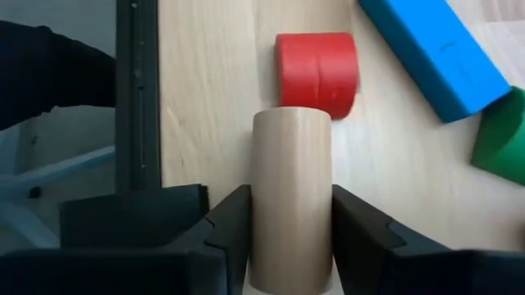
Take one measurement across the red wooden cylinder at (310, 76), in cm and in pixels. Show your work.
Real size ≈ 3.1 cm
Edge pixels: (277, 77), (358, 75)
Apparent size = √((358 - 277)² + (77 - 75)²) = 81 px
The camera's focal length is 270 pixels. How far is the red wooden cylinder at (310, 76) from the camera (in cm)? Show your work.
Distance from the camera = focal length × real size / apparent size = 270 × 3.1 / 81 = 10.3 cm
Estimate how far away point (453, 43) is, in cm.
10.8
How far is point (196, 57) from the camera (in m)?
0.118
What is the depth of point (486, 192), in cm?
11.4
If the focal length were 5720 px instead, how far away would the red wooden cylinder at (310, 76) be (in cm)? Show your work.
Distance from the camera = focal length × real size / apparent size = 5720 × 3.1 / 81 = 218.9 cm
